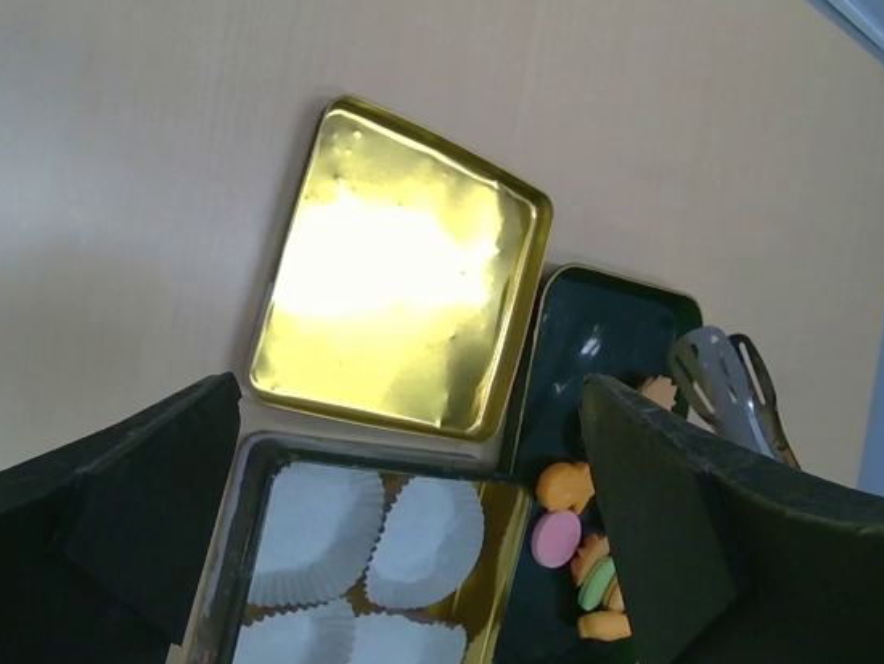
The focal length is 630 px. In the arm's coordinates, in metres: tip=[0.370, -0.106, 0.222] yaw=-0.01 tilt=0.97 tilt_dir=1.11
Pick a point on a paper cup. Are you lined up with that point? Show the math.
Paper cup: at (426, 550)
Spot straight below the gripper: (208, 332)
Gap right in the picture ≈ 0.128 m
Gap up in the picture ≈ -0.145 m
Picture right, in the arm's axes = (cos(yaw), sin(yaw)) = (cos(-0.01), sin(-0.01)) = (1.000, -0.010)
Picture up, in the arm's axes = (-sin(yaw), cos(yaw)) = (0.010, 1.000)
Move = gap right × picture right + gap up × picture up = 0.128 × (1.000, -0.010) + (-0.145) × (0.010, 1.000) = (0.127, -0.146) m
New position = tip + move = (0.370, -0.106) + (0.127, -0.146) = (0.497, -0.252) m
Distance to move = √(0.127² + (-0.146)²) = 0.194 m
Lined up (within 0.02 m)? 0.194 ≥ 0.02, so no
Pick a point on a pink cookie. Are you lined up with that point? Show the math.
Pink cookie: at (560, 529)
Spot straight below the gripper: (208, 332)
Gap right in the picture ≈ 0.244 m
Gap up in the picture ≈ -0.158 m
Picture right, in the arm's axes = (cos(yaw), sin(yaw)) = (cos(-0.01), sin(-0.01)) = (1.000, -0.010)
Picture up, in the arm's axes = (-sin(yaw), cos(yaw)) = (0.010, 1.000)
Move = gap right × picture right + gap up × picture up = 0.244 × (1.000, -0.010) + (-0.158) × (0.010, 1.000) = (0.242, -0.160) m
New position = tip + move = (0.370, -0.106) + (0.242, -0.160) = (0.612, -0.266) m
Distance to move = √(0.242² + (-0.160)²) = 0.290 m
Lined up (within 0.02 m)? 0.290 ≥ 0.02, so no
